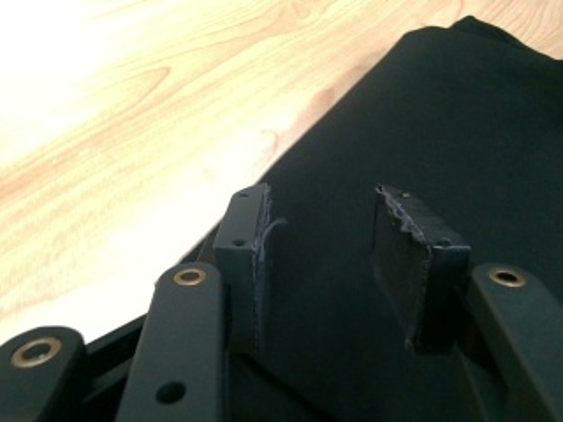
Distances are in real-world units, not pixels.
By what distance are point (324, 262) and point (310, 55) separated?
0.139 m

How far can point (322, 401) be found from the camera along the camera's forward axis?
0.120m

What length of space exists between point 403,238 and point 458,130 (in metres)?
0.159

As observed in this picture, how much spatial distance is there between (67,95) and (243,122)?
0.084 meters

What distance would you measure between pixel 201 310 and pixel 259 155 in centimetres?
13.6

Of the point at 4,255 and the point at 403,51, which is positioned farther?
the point at 403,51

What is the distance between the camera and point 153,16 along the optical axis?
0.217 meters

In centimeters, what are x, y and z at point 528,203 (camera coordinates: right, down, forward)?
(13.2, -0.4, 20.1)

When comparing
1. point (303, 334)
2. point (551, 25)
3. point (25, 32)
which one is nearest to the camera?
point (303, 334)

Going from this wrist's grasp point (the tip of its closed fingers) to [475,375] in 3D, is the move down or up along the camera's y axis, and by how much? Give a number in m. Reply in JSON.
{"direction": "down", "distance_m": 0.027}

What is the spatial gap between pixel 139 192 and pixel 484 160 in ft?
0.595

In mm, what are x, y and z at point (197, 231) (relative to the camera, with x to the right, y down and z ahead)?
(-36, 9, 167)

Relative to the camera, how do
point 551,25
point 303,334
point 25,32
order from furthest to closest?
point 551,25, point 25,32, point 303,334

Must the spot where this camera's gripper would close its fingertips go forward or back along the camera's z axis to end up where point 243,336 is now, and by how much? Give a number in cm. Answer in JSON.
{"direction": "back", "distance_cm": 3.0}

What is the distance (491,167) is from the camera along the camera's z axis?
0.209 m

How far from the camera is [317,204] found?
0.176 metres

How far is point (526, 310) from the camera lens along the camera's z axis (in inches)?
2.45

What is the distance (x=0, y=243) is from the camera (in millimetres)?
145

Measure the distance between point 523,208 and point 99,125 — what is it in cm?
21.7

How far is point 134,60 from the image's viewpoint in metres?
0.199

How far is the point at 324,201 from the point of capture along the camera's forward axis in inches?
6.98

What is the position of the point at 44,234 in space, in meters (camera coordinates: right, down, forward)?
(-0.093, 0.009, 0.151)

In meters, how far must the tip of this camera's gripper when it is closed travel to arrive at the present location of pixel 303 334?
0.049

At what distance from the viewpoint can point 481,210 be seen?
19.4cm

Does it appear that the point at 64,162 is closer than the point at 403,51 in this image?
Yes

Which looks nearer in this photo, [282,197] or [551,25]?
[282,197]

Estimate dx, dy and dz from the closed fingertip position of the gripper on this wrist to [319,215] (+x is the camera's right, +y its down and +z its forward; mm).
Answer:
(6, 0, 62)
